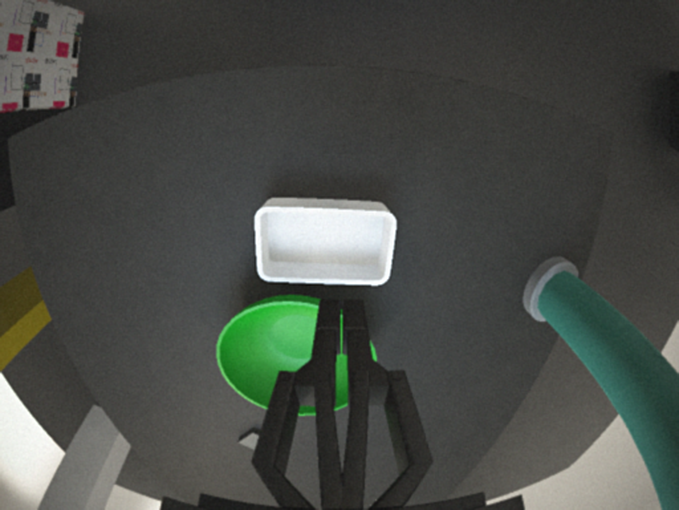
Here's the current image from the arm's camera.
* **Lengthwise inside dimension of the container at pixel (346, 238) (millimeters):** 110mm
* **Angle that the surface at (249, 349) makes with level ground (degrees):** 42°
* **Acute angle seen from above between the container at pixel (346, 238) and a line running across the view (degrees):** 3°
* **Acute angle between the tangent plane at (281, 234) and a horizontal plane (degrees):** 0°
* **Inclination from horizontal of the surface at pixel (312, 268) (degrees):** 88°
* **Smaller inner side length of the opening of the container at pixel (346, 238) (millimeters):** 60mm
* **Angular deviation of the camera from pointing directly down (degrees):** 23°
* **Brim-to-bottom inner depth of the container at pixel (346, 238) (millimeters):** 34mm
